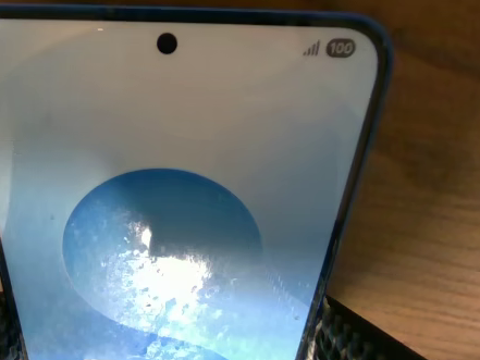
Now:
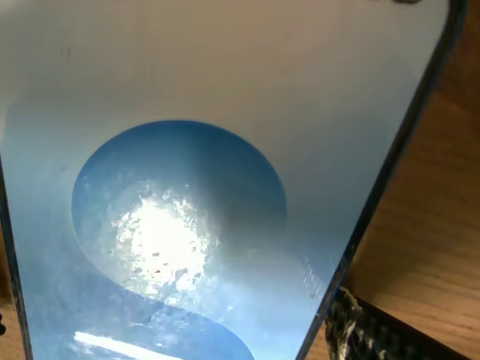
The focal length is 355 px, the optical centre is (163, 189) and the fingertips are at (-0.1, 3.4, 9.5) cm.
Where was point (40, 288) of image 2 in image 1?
[39, 329]
